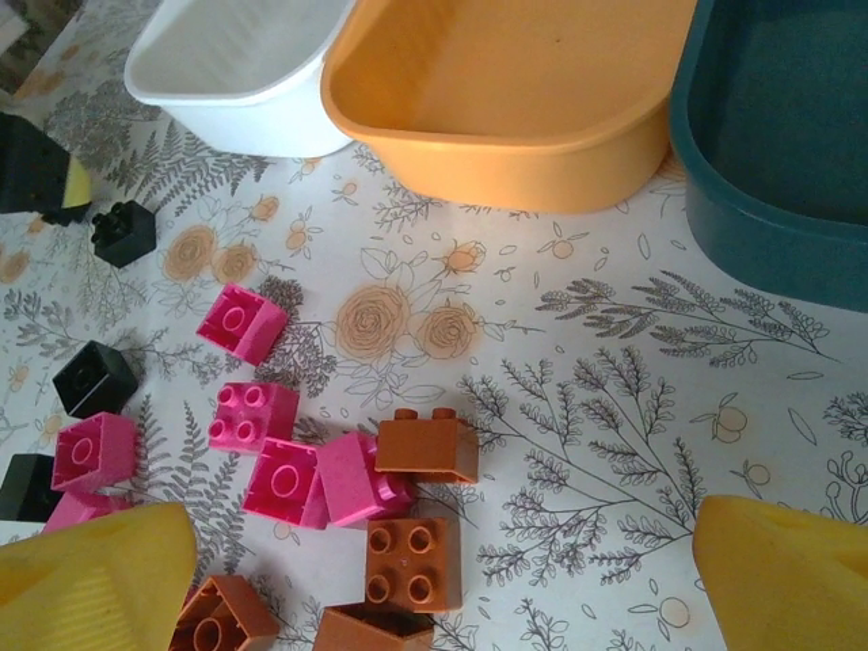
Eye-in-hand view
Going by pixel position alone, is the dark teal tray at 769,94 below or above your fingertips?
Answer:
above
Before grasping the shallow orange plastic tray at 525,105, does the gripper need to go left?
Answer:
no
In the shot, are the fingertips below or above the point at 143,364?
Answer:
below
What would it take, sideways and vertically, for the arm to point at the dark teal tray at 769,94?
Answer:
right 147 mm, up 66 mm
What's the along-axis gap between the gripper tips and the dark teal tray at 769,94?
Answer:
approximately 182 mm
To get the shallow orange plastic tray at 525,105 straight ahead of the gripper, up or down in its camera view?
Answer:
up
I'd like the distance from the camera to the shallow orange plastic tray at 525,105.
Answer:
approximately 280 mm
